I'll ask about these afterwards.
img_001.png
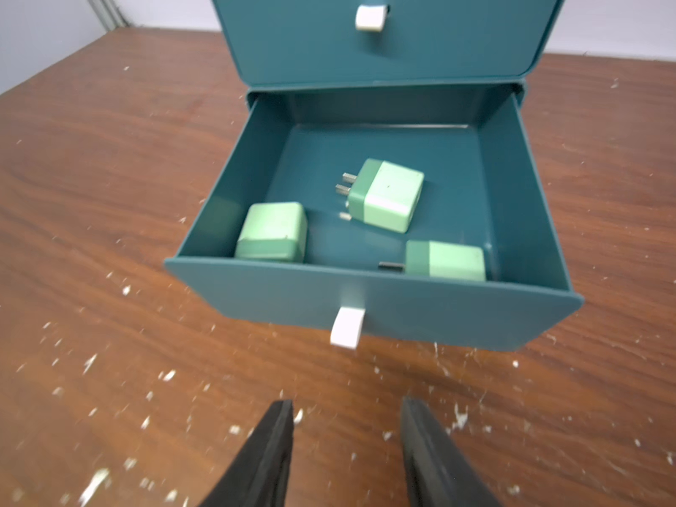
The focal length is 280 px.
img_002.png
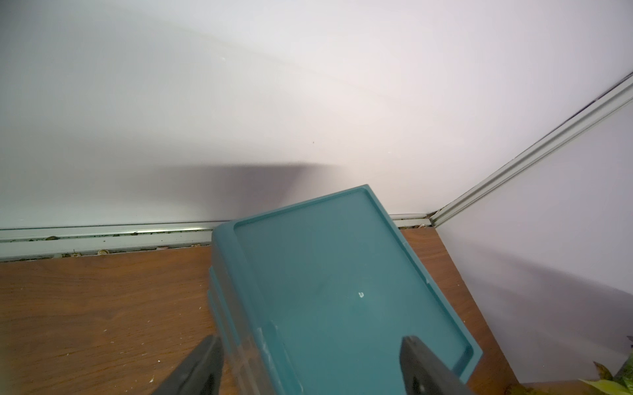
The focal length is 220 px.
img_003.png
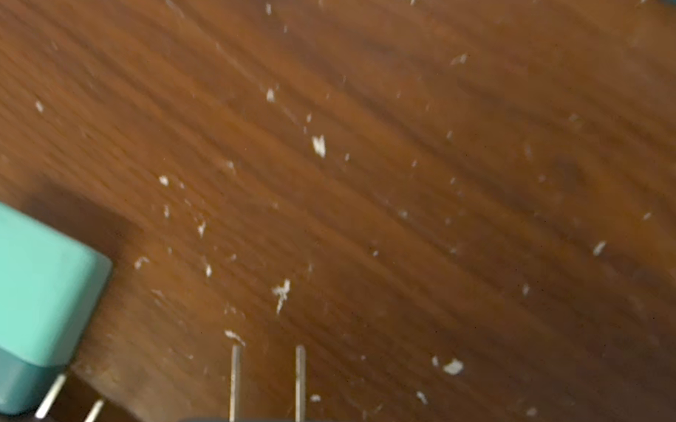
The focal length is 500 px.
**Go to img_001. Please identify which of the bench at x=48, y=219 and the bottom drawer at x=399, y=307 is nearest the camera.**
The bottom drawer.

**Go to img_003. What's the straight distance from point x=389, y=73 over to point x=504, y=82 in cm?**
4.2 centimetres.

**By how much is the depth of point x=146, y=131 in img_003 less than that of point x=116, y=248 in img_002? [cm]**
16.5 centimetres.

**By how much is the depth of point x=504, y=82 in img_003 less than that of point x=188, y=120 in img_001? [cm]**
14.9 centimetres.

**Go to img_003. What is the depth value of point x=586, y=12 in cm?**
21.2 centimetres.

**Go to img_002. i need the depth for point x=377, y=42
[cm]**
22.2 centimetres.

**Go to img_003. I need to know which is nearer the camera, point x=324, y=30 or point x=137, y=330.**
Point x=137, y=330.

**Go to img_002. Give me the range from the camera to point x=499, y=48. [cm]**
27.0 centimetres.

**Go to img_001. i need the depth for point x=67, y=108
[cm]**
39.5 centimetres.

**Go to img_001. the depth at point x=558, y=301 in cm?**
11.7 centimetres.

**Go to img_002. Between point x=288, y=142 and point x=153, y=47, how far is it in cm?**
15.9 centimetres.

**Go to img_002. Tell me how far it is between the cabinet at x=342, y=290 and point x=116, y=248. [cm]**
35.2 centimetres.

